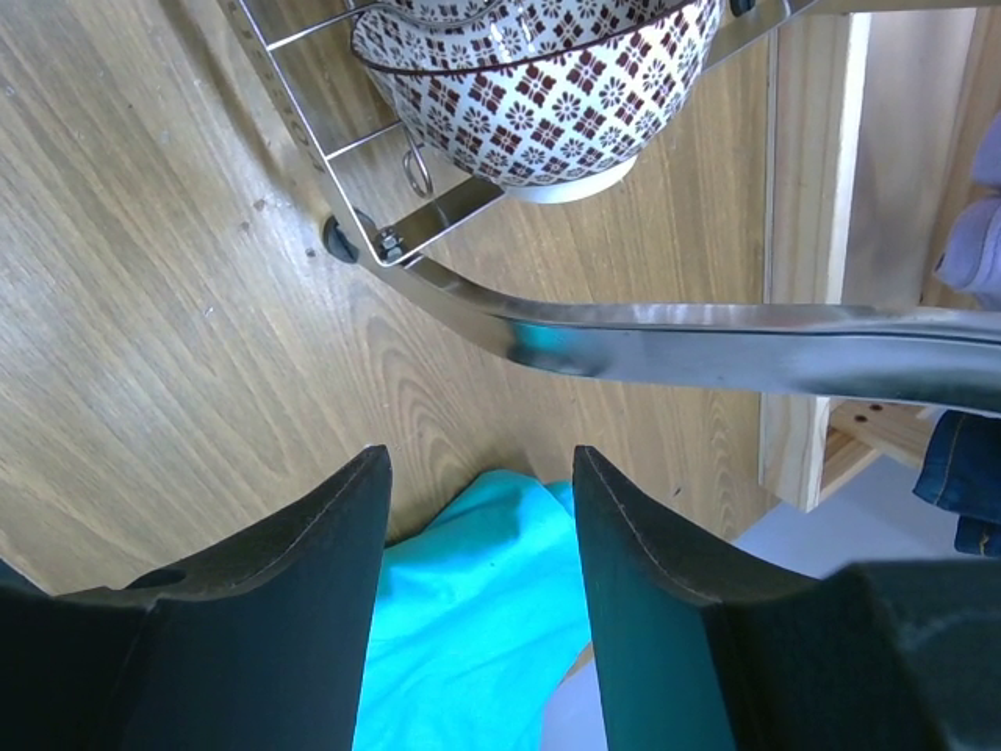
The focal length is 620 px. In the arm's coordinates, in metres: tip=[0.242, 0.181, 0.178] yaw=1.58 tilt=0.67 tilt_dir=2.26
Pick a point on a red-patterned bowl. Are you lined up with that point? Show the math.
Red-patterned bowl: at (543, 94)
Going straight down, the gripper lands at: (292, 281)
Offset right in the picture ≈ 0.037 m
Offset up in the picture ≈ 0.080 m
Picture right, in the arm's axes = (cos(yaw), sin(yaw)) = (cos(1.58), sin(1.58)) = (-0.009, 1.000)
Picture up, in the arm's axes = (-sin(yaw), cos(yaw)) = (-1.000, -0.009)
Move = offset right · picture right + offset up · picture up = 0.037 · (-0.009, 1.000) + 0.080 · (-1.000, -0.009) = (-0.080, 0.036) m
New position = tip + move = (0.242, 0.181) + (-0.080, 0.036) = (0.162, 0.217) m
Length of the move = √((-0.080)² + 0.036²) = 0.088 m
Lined up (within 0.02 m)? 0.088 ≥ 0.02, so no
